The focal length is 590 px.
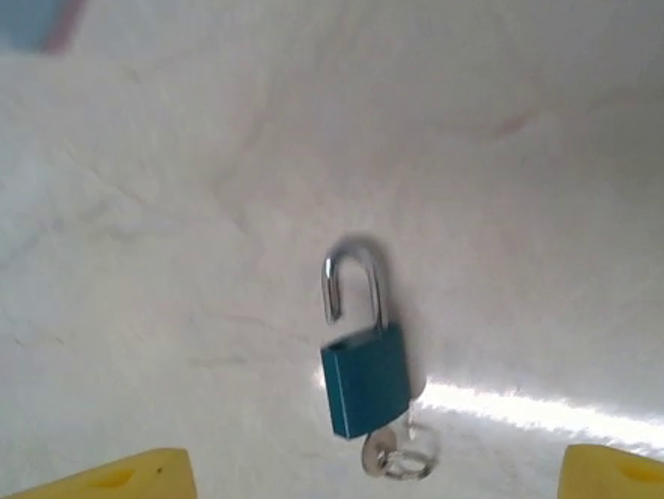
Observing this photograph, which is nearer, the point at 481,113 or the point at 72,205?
the point at 481,113

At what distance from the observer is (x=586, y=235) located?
13.8 centimetres

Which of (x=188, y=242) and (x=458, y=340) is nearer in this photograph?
(x=458, y=340)

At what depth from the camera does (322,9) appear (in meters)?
0.162

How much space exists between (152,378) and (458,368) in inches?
4.72

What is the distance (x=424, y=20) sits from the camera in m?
0.148

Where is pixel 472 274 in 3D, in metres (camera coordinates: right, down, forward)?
(0.037, 0.007, 0.154)

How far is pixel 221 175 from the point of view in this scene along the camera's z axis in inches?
7.45

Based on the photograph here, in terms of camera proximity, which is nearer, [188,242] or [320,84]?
[320,84]

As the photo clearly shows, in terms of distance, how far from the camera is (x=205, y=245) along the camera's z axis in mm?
198

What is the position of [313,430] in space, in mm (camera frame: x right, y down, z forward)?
(-6, 58, 190)

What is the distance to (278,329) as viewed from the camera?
0.621ft

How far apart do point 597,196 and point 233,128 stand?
0.107m

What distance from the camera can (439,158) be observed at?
153 millimetres

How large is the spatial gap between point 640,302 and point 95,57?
188mm

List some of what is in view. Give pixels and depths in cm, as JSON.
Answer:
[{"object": "table", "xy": [643, 117], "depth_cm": 12.7}, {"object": "padlock", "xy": [365, 379], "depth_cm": 15.6}, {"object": "key", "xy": [401, 453], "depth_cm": 17.5}]

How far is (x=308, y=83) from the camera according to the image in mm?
168

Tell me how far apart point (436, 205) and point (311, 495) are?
10.7 centimetres
